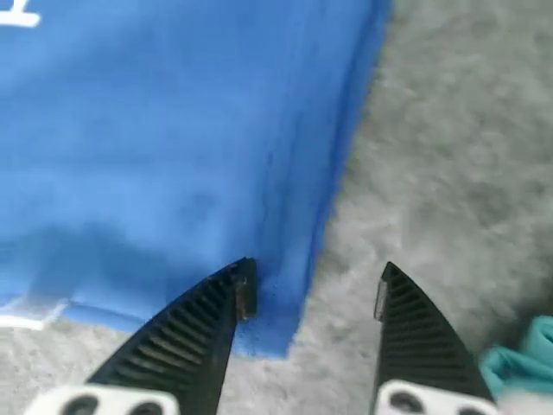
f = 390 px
**Question:** Camera-to-spot at (93, 326) range? No need to be exact.
**Answer:** about 16 cm

**Question:** Is the spot at (35, 338) located more distant from the camera compared to the spot at (170, 340)?
**Answer:** yep

**Question:** Please give distance of the spot at (170, 340) from the spot at (534, 239). No need to be exact.
**Answer:** about 12 cm

**Question:** Hey, which is nearer the camera, the spot at (351, 82) or the spot at (534, 239)?
**Answer:** the spot at (351, 82)

